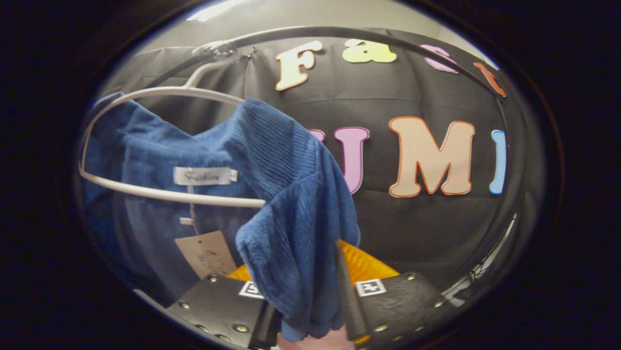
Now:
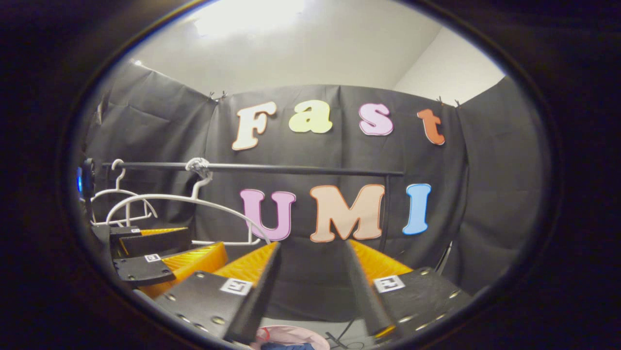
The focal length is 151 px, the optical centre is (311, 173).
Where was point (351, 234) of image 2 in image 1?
[439, 186]
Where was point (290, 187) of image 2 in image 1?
[358, 122]
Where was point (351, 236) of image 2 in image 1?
[439, 190]
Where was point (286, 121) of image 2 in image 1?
[339, 54]
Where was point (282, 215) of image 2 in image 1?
[350, 159]
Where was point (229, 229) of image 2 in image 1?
hidden
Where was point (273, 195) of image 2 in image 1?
[338, 133]
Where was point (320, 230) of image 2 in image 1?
[403, 179]
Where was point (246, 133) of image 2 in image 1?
[291, 73]
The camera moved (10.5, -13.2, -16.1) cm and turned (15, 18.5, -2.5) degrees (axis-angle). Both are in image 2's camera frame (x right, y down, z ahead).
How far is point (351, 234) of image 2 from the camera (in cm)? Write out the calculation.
In image 1: (439, 186)
Lens distortion: too large to triangulate
Depth ≈ 63.8 cm
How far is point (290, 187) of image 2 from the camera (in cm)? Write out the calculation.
In image 1: (358, 122)
Lens distortion: too large to triangulate
Depth ≈ 70.0 cm
